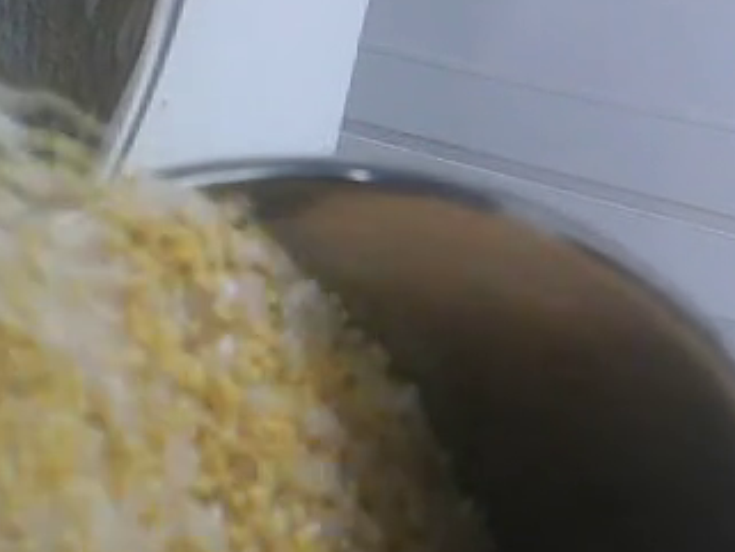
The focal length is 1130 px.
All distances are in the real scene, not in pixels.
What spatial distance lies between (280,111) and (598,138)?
551 mm

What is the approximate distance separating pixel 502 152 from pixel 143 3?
2.398ft

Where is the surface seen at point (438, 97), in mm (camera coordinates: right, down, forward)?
(60, -150, 945)

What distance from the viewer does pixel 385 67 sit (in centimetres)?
96.2

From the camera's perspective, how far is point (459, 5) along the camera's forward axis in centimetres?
92.8

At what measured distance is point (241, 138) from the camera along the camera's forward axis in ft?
1.19

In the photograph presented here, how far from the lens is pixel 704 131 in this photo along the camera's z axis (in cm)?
85.3

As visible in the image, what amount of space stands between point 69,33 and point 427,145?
0.75m

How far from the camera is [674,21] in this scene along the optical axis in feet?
2.81

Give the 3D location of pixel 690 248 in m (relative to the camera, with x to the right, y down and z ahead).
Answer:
(0.243, -0.021, 0.866)

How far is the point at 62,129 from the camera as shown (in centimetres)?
20.8

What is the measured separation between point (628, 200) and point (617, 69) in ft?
0.33

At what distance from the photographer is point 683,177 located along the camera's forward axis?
33.99 inches

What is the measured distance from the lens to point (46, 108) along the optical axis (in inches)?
8.30
